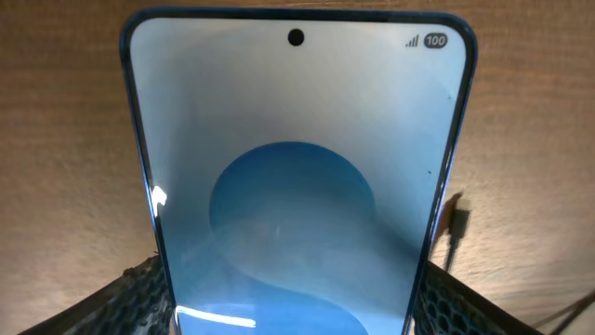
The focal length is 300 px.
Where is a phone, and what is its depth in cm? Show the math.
Location: (298, 102)
Edge pixels: (143, 171), (448, 171)
Apparent size = 448 - 143 = 305 px
Physical size ~ 7.4 cm
Distance from the camera = focal length * physical size / apparent size = 300 * 7.4 / 305 = 7.3 cm
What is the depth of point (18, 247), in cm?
16.2
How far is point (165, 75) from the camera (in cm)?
6.5
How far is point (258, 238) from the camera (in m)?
0.081
